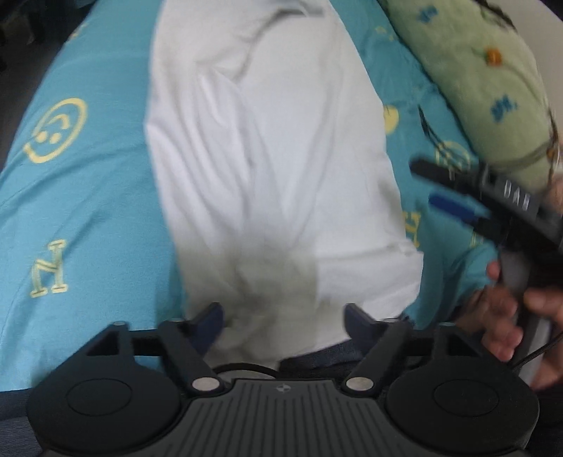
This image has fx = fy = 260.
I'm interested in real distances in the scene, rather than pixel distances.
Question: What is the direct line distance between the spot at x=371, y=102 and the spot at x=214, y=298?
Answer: approximately 272 mm

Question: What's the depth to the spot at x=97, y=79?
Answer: approximately 180 mm

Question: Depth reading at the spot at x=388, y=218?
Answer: approximately 252 mm

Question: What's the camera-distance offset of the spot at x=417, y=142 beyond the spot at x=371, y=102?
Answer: approximately 49 mm

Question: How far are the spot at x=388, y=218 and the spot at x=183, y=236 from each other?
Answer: approximately 195 mm

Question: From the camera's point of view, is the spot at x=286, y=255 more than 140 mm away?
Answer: yes

